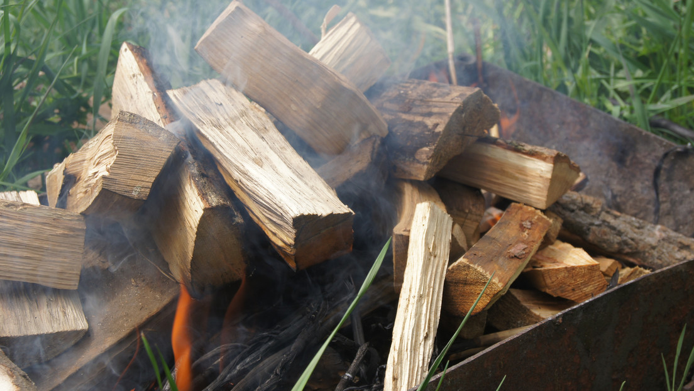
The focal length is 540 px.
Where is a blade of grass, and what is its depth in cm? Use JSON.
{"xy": [102, 65], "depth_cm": 72.8}
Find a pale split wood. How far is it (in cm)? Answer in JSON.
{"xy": [267, 174], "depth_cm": 46.2}
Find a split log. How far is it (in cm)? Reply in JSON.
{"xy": [183, 188], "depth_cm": 46.5}
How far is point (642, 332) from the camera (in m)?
0.505
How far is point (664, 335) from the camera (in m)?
0.521
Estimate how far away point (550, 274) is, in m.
0.547
